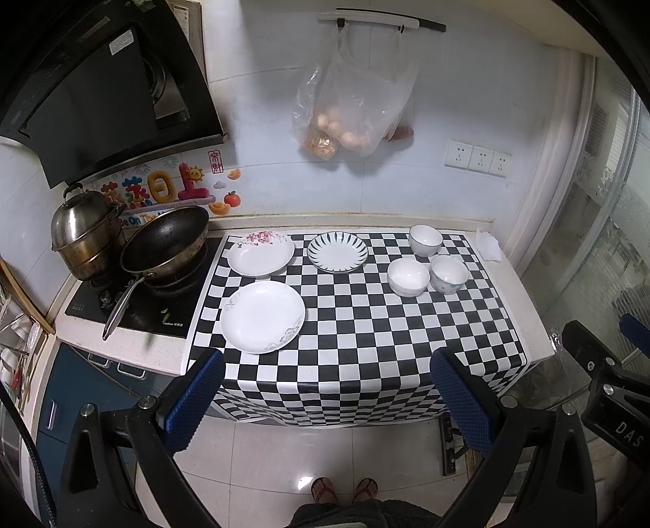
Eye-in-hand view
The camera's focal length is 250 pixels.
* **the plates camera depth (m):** 0.59
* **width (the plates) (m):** 0.21
